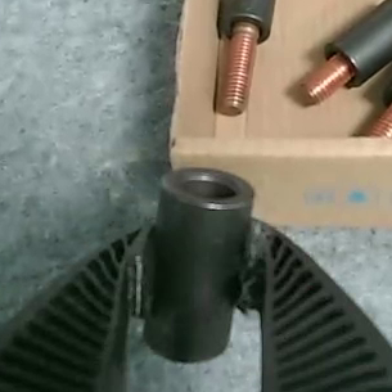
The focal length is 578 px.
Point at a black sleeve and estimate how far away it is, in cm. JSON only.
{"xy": [195, 265], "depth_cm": 11.5}
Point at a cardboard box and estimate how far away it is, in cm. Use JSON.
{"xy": [379, 188], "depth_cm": 14.3}
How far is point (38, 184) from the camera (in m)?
0.191
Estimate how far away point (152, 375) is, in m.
0.159
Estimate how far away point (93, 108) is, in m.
0.203
